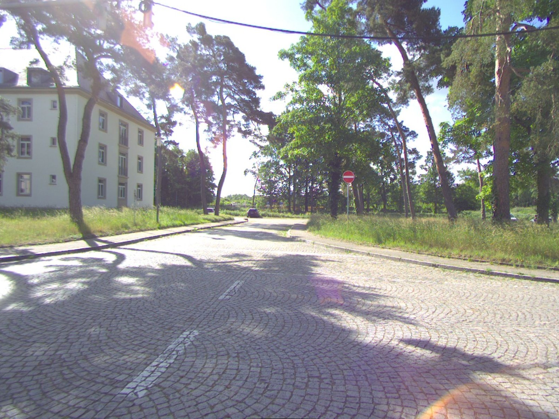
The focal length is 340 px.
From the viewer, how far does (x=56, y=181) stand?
110ft

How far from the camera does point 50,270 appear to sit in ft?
23.4

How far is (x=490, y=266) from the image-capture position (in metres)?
9.35

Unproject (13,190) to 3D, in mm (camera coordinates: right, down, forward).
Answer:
(-25860, -1795, 33988)

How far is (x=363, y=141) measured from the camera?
20.7m

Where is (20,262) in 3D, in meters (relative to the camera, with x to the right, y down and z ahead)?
(-6.37, 1.26, 8.58)

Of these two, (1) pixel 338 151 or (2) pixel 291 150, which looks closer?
(2) pixel 291 150

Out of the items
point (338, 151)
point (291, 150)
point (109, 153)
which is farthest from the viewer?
point (109, 153)

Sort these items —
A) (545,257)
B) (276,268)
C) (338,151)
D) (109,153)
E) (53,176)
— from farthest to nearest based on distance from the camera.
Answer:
(109,153)
(53,176)
(338,151)
(545,257)
(276,268)

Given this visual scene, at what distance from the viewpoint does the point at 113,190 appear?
132ft

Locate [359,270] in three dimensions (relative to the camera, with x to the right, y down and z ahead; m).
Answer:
(1.95, 1.43, 8.31)

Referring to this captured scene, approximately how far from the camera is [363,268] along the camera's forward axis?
351 inches

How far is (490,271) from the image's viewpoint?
9.18 metres

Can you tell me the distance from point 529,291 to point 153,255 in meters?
9.05

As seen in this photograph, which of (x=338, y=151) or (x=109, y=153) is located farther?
(x=109, y=153)

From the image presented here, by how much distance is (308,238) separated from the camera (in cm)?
1676

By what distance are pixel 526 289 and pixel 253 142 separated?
116 feet

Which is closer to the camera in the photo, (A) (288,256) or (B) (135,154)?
(A) (288,256)

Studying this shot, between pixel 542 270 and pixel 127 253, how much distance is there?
11.5 meters

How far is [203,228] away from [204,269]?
1356 cm

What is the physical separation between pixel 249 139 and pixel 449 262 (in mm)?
32941

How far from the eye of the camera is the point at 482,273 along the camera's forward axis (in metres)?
8.92

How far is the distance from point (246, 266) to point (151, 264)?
7.41ft
